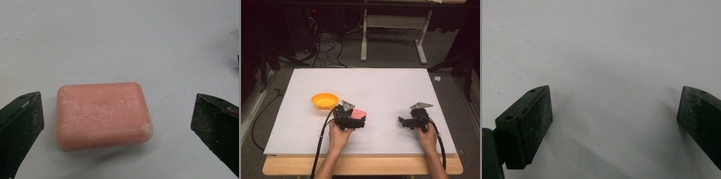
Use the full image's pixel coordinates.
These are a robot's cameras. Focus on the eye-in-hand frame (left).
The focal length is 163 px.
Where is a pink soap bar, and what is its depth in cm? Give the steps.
Location: (103, 114)
Endpoints: (57, 119), (148, 112)
Size in pixels = √((148 − 57)² + (119 − 112)²) = 91 px
True size ≈ 7.3 cm
Distance = focal length × true size ÷ size in pixels = 163 × 7.3 ÷ 91 = 13.1 cm
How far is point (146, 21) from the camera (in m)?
0.253
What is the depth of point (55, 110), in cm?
15.8
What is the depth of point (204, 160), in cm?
14.5
